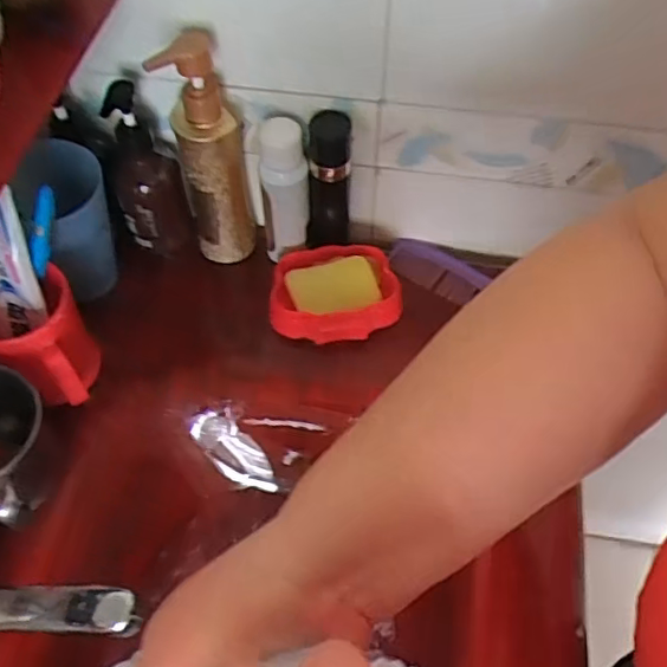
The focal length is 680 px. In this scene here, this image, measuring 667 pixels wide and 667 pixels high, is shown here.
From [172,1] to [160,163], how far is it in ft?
0.447

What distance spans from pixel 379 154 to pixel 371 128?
0.027 metres

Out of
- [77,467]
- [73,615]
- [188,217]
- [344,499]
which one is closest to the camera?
[344,499]

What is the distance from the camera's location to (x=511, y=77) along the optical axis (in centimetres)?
50.6

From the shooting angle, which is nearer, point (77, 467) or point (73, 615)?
point (73, 615)

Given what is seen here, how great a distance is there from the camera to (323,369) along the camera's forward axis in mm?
633

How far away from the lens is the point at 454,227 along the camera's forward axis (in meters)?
0.657

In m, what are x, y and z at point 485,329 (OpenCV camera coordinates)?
(0.068, -0.002, 0.301)

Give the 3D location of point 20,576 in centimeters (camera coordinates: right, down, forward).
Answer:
(-24.8, 19.3, 53.6)

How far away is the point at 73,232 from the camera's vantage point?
543 mm

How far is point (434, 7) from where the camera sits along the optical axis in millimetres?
485

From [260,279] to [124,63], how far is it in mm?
247

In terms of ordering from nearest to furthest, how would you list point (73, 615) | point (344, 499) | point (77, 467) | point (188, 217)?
point (344, 499), point (73, 615), point (77, 467), point (188, 217)

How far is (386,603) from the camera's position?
28.1 centimetres

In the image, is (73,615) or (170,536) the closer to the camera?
(73,615)

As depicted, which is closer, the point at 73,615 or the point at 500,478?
the point at 500,478

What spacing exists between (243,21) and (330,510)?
39.5cm

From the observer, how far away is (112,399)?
0.599m

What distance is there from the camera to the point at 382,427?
28.5 cm

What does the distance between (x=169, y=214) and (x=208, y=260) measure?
71mm

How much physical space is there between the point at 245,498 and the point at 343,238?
286mm

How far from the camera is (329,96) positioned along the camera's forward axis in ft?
1.823

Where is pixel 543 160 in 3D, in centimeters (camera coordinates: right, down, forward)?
(17.8, -14.7, 57.3)
